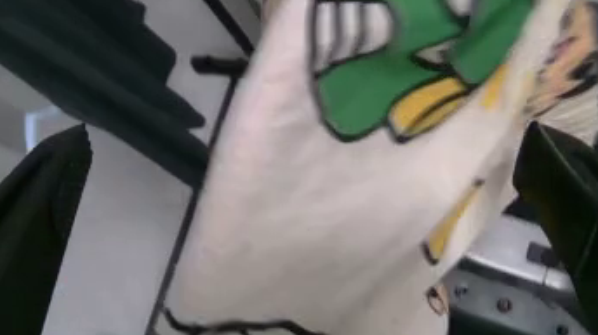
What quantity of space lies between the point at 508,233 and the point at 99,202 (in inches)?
45.82

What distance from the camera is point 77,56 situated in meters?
0.602

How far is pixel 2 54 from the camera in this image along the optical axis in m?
0.502

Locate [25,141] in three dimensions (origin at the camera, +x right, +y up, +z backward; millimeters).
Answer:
(-720, 68, -1422)

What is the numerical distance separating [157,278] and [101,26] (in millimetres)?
617

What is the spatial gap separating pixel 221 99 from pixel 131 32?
43.3 centimetres

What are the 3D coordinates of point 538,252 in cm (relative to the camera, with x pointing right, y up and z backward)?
(14.2, -5.1, -34.9)

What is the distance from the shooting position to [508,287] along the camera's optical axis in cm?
35.9

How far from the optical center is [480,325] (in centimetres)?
35.8

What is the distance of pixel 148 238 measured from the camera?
1.277 metres

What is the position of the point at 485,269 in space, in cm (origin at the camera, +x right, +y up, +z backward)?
(11.5, -6.4, -36.0)

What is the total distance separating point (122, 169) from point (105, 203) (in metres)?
0.094

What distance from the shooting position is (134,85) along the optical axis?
0.749m

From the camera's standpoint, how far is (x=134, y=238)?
1.288 metres

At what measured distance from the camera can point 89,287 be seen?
50.40 inches

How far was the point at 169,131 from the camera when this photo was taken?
2.431 feet

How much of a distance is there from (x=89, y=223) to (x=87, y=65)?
81.4cm

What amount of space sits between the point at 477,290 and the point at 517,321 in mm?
28
